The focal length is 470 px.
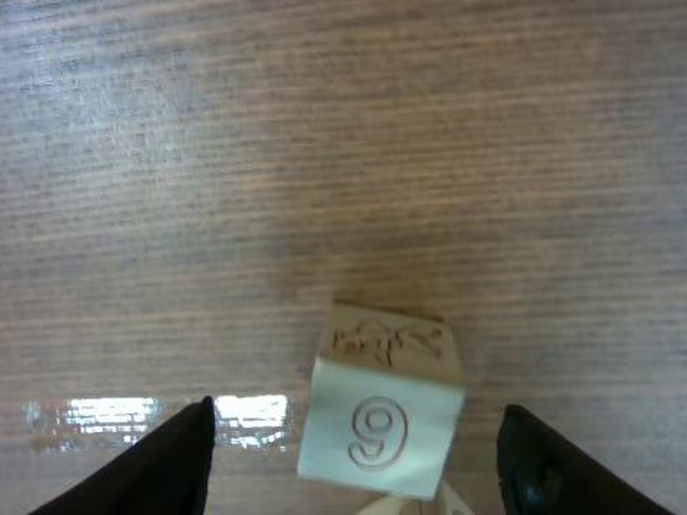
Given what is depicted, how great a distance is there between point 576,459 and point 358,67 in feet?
0.278

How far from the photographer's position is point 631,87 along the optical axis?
0.317 ft

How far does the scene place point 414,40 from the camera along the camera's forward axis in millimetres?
98

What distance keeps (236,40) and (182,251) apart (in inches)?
2.03

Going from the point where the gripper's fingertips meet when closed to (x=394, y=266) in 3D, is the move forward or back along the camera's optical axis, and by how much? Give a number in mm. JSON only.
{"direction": "forward", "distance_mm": 19}

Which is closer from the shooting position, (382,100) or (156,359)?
(382,100)

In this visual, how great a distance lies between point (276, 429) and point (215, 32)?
104 mm

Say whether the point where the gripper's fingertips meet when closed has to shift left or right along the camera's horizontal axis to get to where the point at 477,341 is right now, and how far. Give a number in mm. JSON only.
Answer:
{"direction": "right", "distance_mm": 32}

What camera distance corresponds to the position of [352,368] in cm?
9.0

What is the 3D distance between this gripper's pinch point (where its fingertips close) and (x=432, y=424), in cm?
1.6

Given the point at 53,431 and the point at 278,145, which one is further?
the point at 53,431

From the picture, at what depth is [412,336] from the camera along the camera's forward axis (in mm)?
105

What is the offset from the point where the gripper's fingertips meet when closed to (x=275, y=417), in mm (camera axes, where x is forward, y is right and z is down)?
(37, -21, 10)

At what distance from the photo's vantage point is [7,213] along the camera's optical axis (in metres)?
0.119

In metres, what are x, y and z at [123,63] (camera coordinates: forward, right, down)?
(0.105, -0.049, -0.044)

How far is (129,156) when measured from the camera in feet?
0.367

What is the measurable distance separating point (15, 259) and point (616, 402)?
163 mm

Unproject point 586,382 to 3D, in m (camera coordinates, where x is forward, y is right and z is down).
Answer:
(0.119, 0.064, 0.033)

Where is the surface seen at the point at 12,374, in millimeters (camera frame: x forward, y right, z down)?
(135, -95, 34)

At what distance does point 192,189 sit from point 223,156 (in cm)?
1.2

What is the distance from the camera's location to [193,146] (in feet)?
0.359

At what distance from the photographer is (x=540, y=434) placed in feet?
0.250

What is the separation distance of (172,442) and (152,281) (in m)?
0.056

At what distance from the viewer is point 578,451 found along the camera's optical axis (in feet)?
0.233
